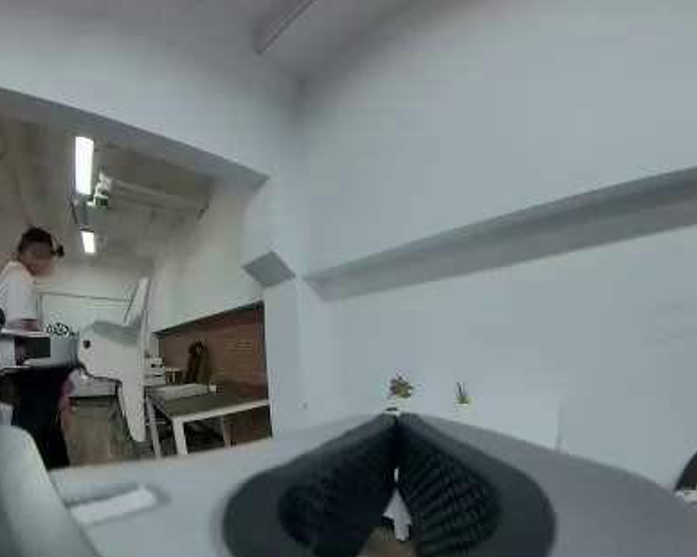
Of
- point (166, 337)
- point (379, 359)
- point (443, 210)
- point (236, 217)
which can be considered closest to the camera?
point (443, 210)

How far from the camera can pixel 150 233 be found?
4726 millimetres

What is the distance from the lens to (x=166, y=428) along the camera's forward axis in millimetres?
3406

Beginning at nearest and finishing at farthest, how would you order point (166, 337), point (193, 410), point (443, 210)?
point (443, 210)
point (193, 410)
point (166, 337)

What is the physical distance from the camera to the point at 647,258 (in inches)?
23.72

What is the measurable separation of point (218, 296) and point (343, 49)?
2.459 meters

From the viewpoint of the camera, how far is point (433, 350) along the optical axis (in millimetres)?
1166

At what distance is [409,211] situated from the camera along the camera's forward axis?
114.8cm

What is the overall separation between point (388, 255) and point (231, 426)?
2606mm

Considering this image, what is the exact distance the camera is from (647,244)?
605 mm

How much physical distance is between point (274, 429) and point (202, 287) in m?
2.037

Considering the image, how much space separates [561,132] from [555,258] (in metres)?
0.478

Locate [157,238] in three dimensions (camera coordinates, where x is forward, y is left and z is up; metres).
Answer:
(4.987, 3.799, 0.764)

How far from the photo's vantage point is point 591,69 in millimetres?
623

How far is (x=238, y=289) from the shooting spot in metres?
2.347

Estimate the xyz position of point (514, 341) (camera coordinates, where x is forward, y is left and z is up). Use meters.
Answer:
(0.922, -0.640, -0.252)

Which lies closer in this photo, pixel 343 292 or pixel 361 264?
pixel 361 264

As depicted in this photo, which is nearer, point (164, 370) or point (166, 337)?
point (164, 370)

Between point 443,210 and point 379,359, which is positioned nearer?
point 443,210

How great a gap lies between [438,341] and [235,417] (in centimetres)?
243.8

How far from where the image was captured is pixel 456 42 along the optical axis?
1.069 metres

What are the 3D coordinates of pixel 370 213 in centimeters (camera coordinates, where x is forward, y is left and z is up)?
(131.3, -10.1, 31.9)

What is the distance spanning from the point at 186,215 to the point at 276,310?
332.9 cm
